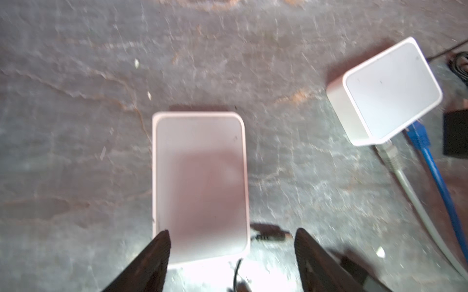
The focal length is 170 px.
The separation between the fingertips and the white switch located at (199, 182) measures 5 centimetres.
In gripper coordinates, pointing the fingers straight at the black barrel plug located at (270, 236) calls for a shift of 4 centimetres to the right and 5 centimetres down.
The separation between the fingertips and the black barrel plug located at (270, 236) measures 7 centimetres.
